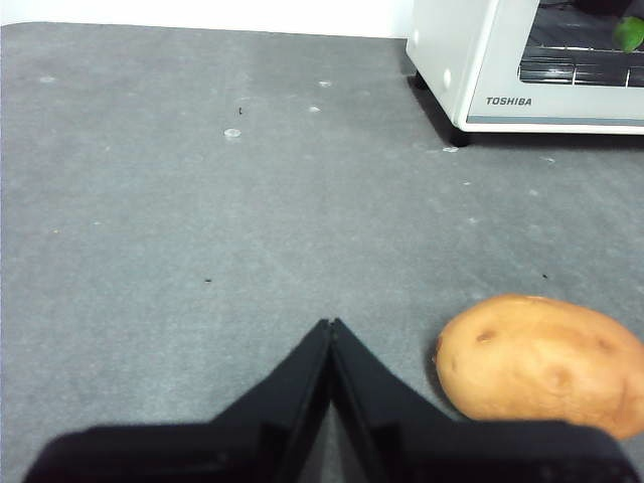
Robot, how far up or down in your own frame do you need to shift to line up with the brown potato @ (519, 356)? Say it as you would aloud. Thirty-nine millimetres down.
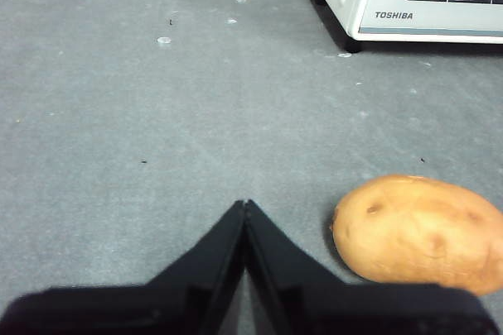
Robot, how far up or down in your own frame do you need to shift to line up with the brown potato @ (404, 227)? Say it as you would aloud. Thirty-six millimetres down.
